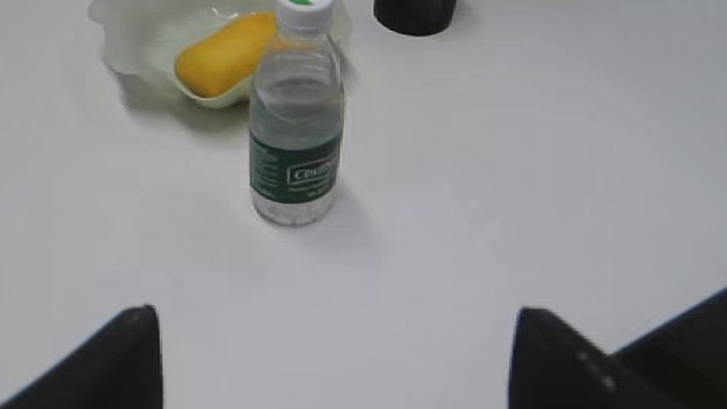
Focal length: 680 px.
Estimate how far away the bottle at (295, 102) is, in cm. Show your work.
Actual size ≈ 5.5 cm
Endpoints: (251, 102), (343, 102)
Apparent size = 343 - 251 = 92 px
Depth = focal length * actual size / apparent size = 680 * 5.5 / 92 = 40.7 cm
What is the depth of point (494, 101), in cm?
58.1
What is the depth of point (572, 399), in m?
0.092
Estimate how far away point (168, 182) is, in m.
0.491
